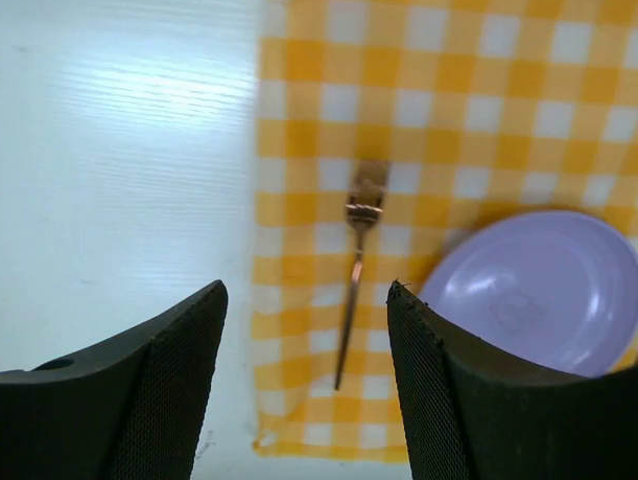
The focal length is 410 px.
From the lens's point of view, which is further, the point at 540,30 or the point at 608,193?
the point at 608,193

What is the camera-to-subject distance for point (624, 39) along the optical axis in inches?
10.90

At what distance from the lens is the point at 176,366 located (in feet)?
0.331

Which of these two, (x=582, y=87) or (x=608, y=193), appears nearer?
(x=582, y=87)

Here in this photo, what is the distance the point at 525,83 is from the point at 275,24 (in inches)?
6.97

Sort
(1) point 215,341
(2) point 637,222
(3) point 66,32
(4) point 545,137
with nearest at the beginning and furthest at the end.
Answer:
(1) point 215,341 < (3) point 66,32 < (4) point 545,137 < (2) point 637,222

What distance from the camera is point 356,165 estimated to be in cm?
30.1

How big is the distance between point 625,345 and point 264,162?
1.121 ft

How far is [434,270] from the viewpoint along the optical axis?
313 mm

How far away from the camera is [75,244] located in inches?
12.41

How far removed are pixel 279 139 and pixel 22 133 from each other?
17.9cm

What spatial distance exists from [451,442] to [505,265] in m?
0.289

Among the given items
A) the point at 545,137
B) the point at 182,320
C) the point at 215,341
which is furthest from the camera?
the point at 545,137

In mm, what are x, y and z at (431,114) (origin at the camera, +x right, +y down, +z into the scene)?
(80, -89, 290)

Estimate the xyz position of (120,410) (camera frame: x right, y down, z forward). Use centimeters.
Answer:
(-3.6, 3.1, 7.3)

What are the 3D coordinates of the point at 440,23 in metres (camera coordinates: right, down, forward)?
(0.080, -0.142, 0.268)

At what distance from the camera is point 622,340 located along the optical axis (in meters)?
0.350

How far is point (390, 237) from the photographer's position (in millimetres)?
323

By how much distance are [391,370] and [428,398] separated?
11.41 inches

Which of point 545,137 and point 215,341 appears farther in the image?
point 545,137

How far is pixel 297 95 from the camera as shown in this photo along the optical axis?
0.922 ft

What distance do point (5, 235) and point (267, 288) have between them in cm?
20.3

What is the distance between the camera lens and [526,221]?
306mm
